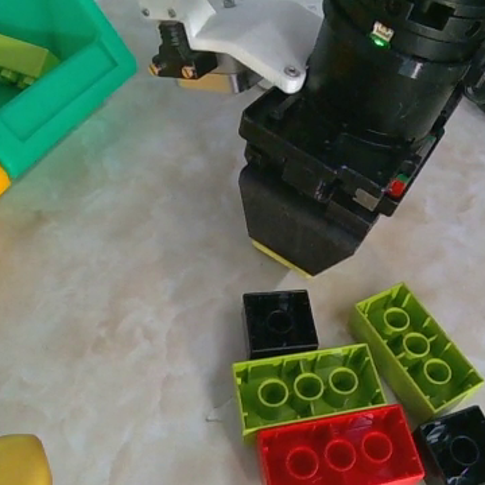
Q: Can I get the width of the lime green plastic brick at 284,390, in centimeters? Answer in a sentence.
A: The span of the lime green plastic brick at 284,390 from edge to edge is 2.9 centimeters.
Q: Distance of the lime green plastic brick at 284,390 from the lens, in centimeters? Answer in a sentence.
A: The depth of the lime green plastic brick at 284,390 is 23.0 centimeters.
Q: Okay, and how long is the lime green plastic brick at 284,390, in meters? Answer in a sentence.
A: At its longest, the lime green plastic brick at 284,390 measures roughly 0.063 meters.
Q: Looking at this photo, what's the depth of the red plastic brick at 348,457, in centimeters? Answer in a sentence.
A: Seen from the camera, the red plastic brick at 348,457 lies at a depth of 21.8 centimeters.
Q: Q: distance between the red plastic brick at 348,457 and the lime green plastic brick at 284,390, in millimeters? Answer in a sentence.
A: The vector from the red plastic brick at 348,457 to the lime green plastic brick at 284,390 has a length of 39 millimeters.
